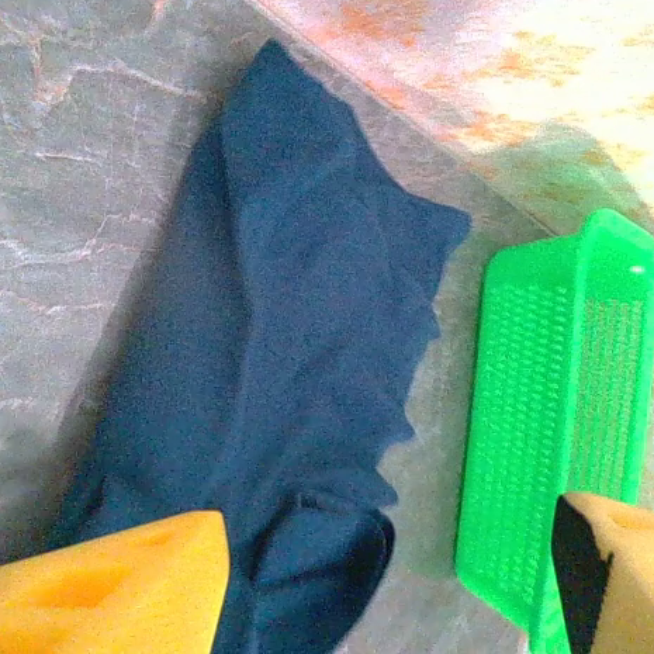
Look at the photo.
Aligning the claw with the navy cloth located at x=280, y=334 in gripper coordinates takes 2.1 in left and 2.2 in down.
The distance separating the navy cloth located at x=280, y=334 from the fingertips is 7.6 in.
